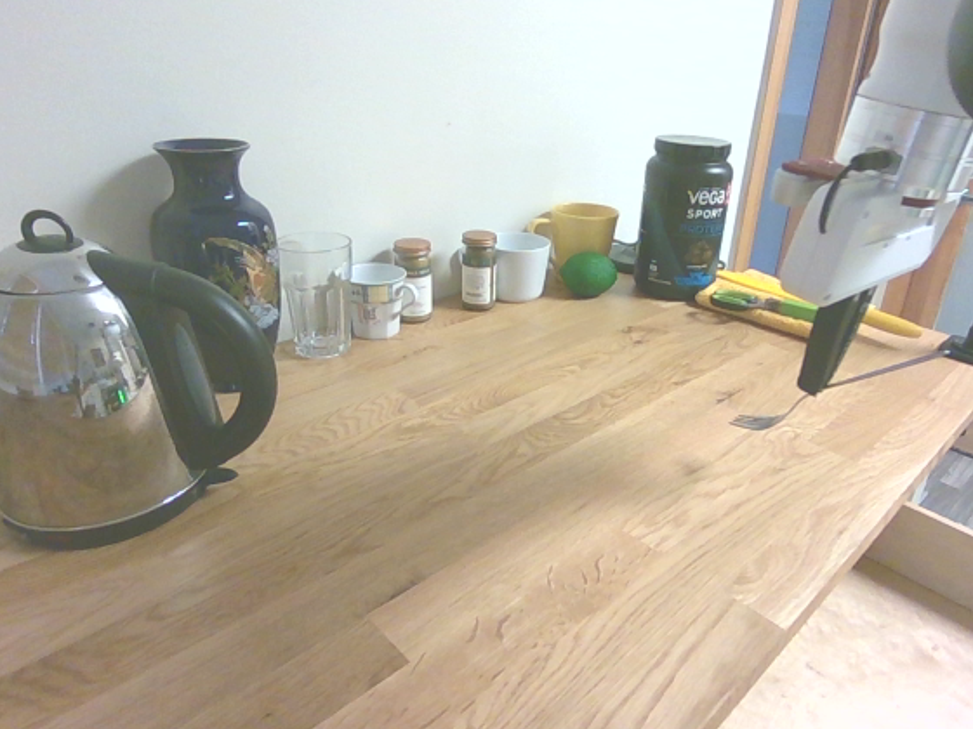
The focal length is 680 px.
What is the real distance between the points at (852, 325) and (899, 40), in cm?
20.3
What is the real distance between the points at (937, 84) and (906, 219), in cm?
10.2
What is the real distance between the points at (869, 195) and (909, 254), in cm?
13.1
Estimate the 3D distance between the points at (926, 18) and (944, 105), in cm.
5.3
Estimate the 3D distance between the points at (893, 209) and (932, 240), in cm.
11.7
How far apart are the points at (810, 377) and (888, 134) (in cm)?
19.7
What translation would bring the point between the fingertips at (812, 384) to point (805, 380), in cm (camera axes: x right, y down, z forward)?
-0.8, -0.3, -0.4
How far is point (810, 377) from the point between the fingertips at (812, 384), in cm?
1.2
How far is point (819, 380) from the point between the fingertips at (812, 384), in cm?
1.5
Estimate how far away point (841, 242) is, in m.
0.425
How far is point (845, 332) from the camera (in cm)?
52.4
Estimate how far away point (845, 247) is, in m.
0.429
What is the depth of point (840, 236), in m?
0.425
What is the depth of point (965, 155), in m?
0.435
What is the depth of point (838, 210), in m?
0.425
